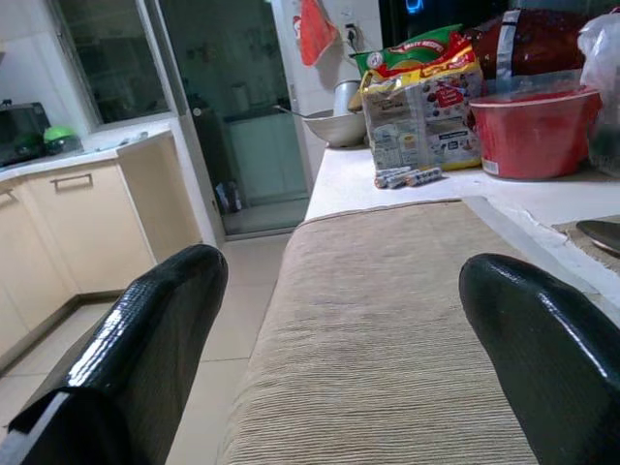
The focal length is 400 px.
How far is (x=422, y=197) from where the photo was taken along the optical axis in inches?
17.07

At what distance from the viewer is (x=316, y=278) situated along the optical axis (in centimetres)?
29.6

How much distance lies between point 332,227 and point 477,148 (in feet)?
0.751

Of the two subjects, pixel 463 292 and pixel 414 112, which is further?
pixel 414 112

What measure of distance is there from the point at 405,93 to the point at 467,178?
13.0 centimetres

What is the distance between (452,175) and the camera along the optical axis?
483 millimetres

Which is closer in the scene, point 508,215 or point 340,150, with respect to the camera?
point 508,215

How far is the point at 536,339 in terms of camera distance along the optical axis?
0.074m

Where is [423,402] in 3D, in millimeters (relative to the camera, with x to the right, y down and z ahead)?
(48, 77, 172)

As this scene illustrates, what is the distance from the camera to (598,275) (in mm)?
238

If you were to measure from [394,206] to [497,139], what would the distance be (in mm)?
135

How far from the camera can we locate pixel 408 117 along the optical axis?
49.1 cm

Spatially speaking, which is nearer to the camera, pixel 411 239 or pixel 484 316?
pixel 484 316

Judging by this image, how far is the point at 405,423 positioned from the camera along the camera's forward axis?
0.163 meters

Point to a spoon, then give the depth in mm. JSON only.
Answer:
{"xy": [601, 236], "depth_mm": 266}

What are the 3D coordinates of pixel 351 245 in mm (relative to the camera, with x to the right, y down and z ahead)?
(31, 13, 342)

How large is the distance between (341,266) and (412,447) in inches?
6.53

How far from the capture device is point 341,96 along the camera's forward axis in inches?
29.21
